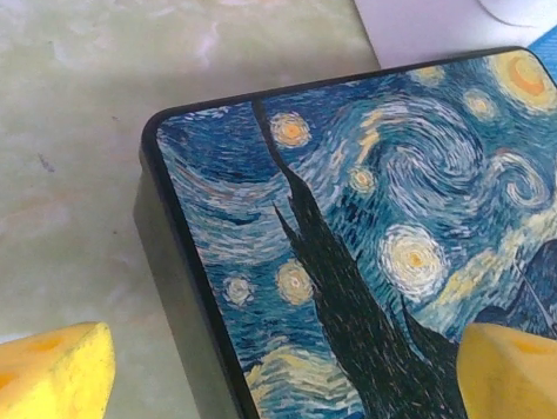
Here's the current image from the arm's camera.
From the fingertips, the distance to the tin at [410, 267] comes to 106mm.
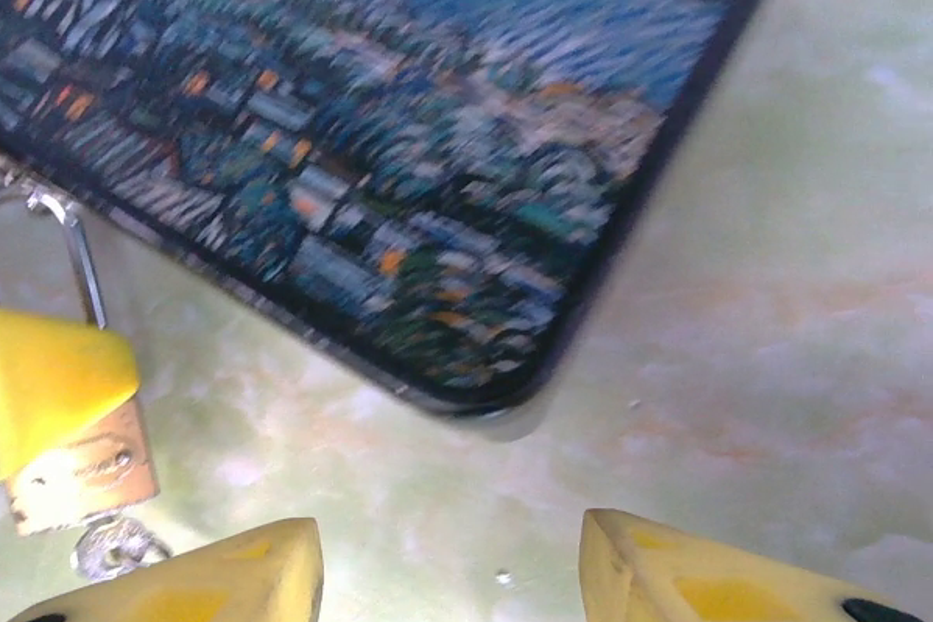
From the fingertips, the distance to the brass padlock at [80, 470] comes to 120mm.
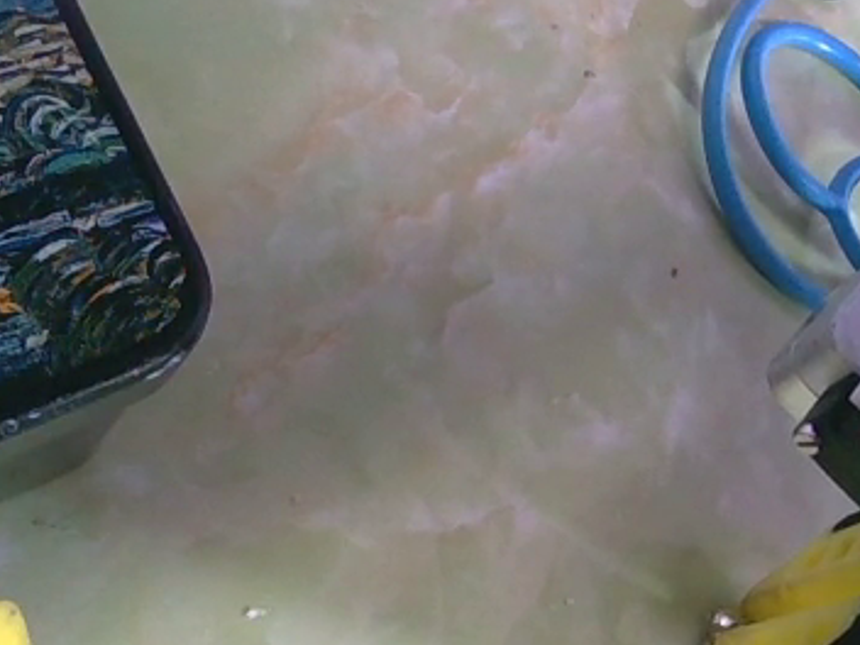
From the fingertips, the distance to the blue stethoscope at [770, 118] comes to 275mm.
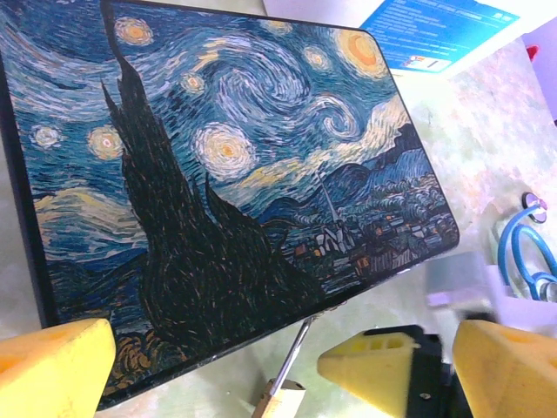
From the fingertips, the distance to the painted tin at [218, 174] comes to 89mm.
